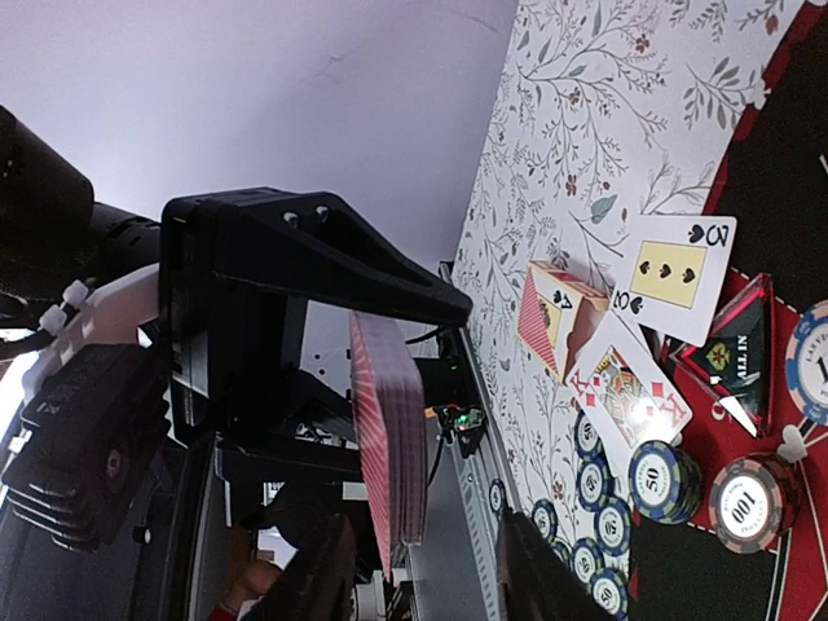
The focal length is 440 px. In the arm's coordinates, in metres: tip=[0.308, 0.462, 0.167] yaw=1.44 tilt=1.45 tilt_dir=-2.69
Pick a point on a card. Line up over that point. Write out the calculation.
Card: at (674, 265)
Spot straight below the gripper: (422, 533)
Offset right in the picture: about -0.026 m (as if seen from straight overhead; perspective puts the point's pixel right of the landing spot)
Offset up in the picture: about 0.118 m
Picture right, in the arm's axes = (cos(yaw), sin(yaw)) = (cos(1.44), sin(1.44)) = (0.130, 0.991)
Picture up, in the arm's axes = (-sin(yaw), cos(yaw)) = (-0.991, 0.130)
Move = offset right * picture right + offset up * picture up = -0.026 * (0.130, 0.991) + 0.118 * (-0.991, 0.130) = (-0.120, -0.010) m
Target = tip + move = (0.308, 0.462) + (-0.120, -0.010) = (0.188, 0.452) m
Length of the move = sqrt((-0.120)^2 + (-0.010)^2) = 0.120 m
Lined up already (within 0.02 m)? 0.120 >= 0.02, so no
